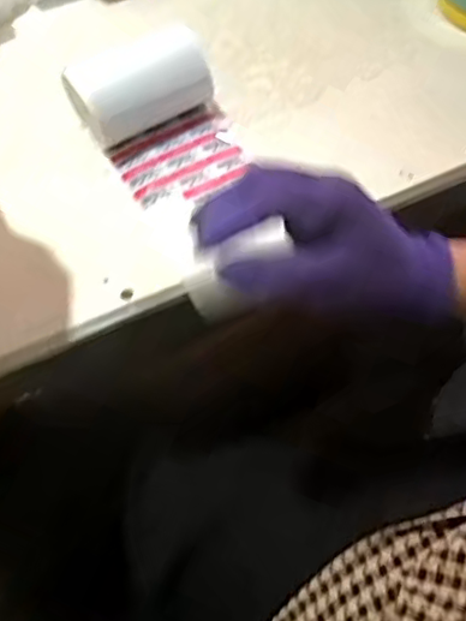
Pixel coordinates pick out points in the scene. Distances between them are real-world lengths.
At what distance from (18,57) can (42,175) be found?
0.162 meters

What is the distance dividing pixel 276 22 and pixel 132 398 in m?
0.435

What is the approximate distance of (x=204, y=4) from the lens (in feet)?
2.330

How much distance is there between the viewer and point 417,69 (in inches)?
25.35

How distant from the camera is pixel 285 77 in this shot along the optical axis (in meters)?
0.656

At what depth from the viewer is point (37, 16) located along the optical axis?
744 millimetres

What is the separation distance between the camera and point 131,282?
1.834 feet

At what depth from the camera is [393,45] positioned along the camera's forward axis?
657 millimetres

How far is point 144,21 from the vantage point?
68.5 cm

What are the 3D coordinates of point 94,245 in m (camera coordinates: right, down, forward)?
(-0.111, -0.056, 0.583)

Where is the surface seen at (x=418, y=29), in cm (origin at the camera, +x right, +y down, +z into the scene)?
(18.8, -28.6, 66.3)

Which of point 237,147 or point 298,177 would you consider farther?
point 237,147

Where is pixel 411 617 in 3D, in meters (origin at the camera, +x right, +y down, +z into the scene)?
(0.107, 0.176, 0.444)

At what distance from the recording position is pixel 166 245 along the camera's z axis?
1.866 feet

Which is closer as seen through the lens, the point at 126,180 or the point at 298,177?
the point at 298,177

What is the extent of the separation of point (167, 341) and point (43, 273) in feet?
0.843

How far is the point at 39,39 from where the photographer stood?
2.336 feet

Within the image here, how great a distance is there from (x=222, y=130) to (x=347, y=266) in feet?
0.943

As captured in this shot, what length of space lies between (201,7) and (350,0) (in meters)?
0.161

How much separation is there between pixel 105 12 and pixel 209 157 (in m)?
0.244
